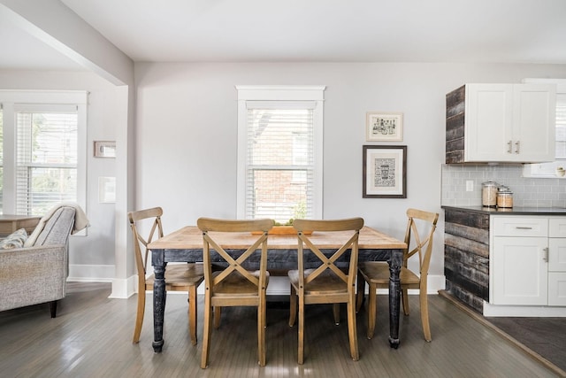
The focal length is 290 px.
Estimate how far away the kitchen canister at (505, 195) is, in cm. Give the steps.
Opposite edges: (504, 185), (504, 208)
Real size ≈ 24.2 cm
Size in the image = 208 − 185 = 23 px
Distance from the camera = focal length × real size / size in the image = 290 × 24.2 / 23 = 305.1 cm
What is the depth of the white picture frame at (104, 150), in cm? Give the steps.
Opposite edges: (93, 149), (116, 149)
Real size ≈ 28.1 cm
Size in the image = 116 − 93 = 23 px
Distance from the camera = focal length × real size / size in the image = 290 × 28.1 / 23 = 354.3 cm
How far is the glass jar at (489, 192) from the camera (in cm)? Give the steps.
Opposite edges: (490, 180), (488, 207)
Real size ≈ 29.4 cm
Size in the image = √((490 − 488)² + (207 − 180)²) = 27 px
Distance from the camera = focal length × real size / size in the image = 290 × 29.4 / 27 = 315.8 cm
